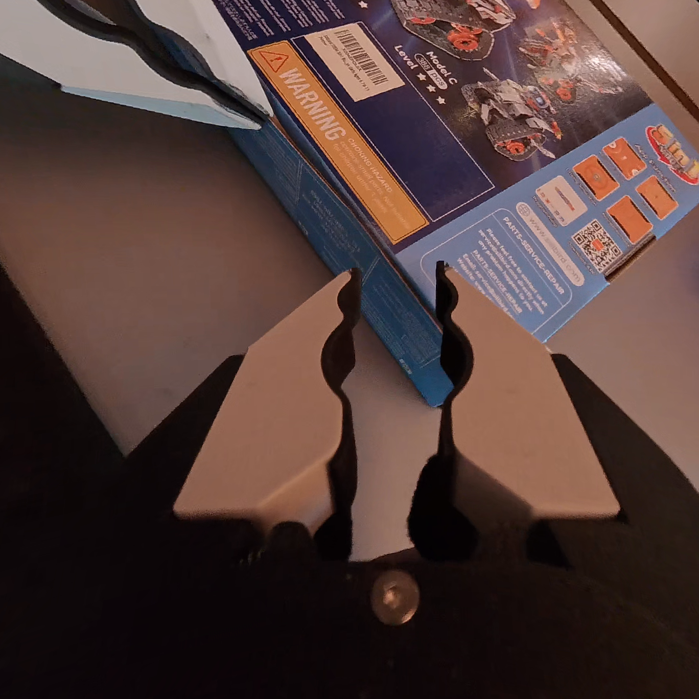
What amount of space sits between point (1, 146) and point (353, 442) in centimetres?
22.5

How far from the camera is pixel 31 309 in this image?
0.186 m

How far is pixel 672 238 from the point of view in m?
0.275

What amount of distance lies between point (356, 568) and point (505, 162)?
18.8 centimetres

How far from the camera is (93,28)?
0.420 feet

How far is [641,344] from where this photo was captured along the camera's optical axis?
24.3 cm

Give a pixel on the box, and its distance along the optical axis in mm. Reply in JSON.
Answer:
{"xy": [440, 140], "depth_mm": 177}

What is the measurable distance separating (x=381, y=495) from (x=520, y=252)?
0.411ft

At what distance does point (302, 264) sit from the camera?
21.4 cm

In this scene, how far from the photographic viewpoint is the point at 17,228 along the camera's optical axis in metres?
0.192

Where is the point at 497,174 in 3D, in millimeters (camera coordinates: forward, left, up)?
(179, -70, 83)

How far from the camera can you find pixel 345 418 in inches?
3.16

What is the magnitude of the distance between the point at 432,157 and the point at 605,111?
126 millimetres

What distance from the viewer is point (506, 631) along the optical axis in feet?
0.157

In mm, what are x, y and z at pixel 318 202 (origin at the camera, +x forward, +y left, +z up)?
(180, 12, 66)
